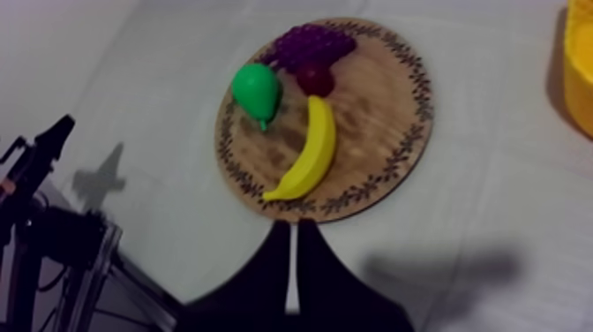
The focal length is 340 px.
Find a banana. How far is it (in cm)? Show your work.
Location: (309, 154)
Opposite edges: (286, 200), (331, 106)
Span in pixels = sqrt((331 - 286)^2 + (200 - 106)^2) = 104 px
True span ≈ 12.3 cm
Distance = focal length * true span / span in pixels = 340 * 12.3 / 104 = 40.2 cm
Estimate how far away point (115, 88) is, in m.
0.673
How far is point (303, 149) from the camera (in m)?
0.430
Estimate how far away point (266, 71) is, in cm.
44.2
